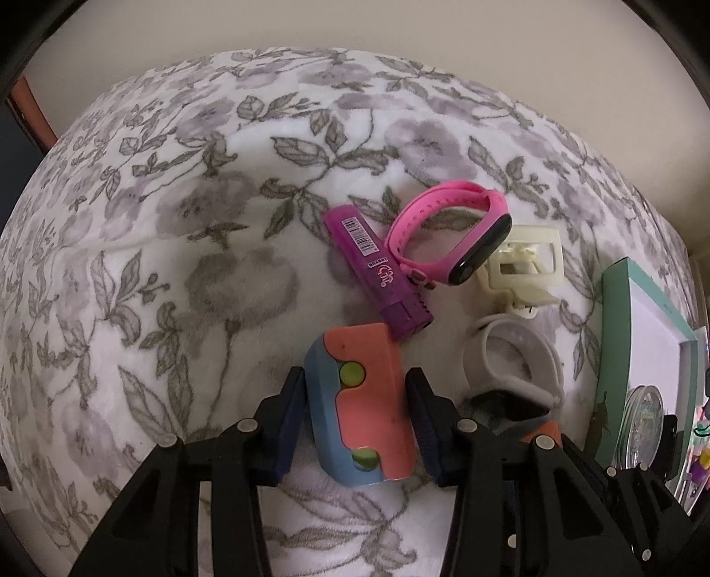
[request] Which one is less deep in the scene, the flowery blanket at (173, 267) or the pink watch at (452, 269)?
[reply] pink watch
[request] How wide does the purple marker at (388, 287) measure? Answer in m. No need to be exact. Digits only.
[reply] 0.02
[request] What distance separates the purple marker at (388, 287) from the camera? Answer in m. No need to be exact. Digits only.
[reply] 0.12
